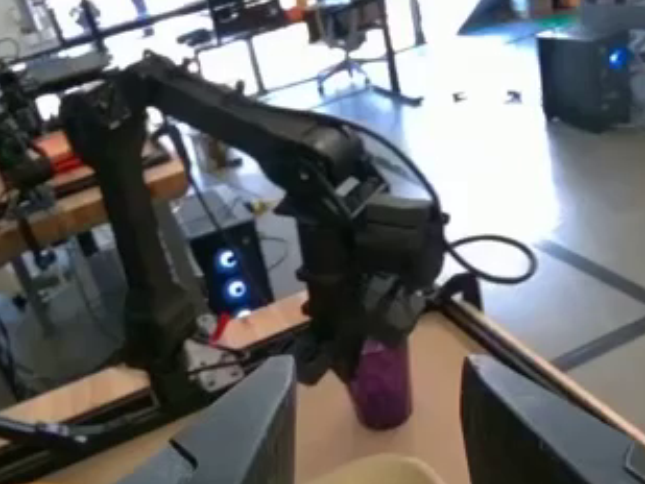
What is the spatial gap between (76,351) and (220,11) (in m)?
1.363

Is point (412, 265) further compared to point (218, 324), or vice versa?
point (218, 324)

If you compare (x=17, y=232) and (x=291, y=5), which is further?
(x=291, y=5)

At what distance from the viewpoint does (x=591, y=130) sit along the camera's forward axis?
2.465 metres

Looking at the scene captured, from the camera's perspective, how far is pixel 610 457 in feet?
0.227

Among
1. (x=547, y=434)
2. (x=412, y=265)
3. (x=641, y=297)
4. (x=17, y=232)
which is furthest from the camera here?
(x=641, y=297)

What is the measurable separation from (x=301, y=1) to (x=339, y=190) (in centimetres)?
227.3

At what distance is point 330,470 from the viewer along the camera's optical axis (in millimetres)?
609

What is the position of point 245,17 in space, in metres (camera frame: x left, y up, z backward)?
(0.286, 0.826, -2.543)

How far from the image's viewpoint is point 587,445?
0.072 metres

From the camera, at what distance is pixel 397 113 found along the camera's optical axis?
296.1 centimetres

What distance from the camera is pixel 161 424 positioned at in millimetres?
699

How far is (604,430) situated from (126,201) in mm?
607

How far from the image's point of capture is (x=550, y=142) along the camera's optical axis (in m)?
2.463

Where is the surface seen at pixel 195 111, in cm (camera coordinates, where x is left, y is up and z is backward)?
(11.5, 11.7, -61.7)

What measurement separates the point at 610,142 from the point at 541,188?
392mm

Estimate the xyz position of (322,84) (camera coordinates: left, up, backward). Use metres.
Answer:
(0.000, 0.740, -3.232)

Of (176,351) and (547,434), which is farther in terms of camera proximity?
(176,351)

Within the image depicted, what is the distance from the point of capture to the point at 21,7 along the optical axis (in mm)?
2256

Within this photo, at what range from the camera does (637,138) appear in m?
2.372

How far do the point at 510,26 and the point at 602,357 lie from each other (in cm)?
239.3

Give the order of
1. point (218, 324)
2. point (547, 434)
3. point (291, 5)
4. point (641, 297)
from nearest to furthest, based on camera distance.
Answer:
point (547, 434)
point (218, 324)
point (641, 297)
point (291, 5)

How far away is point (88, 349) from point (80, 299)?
0.283 metres
